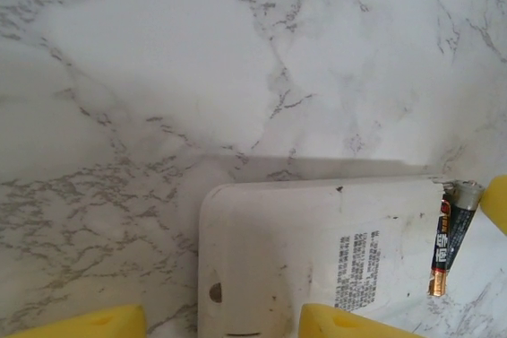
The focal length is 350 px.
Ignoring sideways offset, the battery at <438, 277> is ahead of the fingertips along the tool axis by 44 millimetres.
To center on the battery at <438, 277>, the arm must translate right.
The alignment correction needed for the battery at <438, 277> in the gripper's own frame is 88 millimetres right and 21 millimetres down.
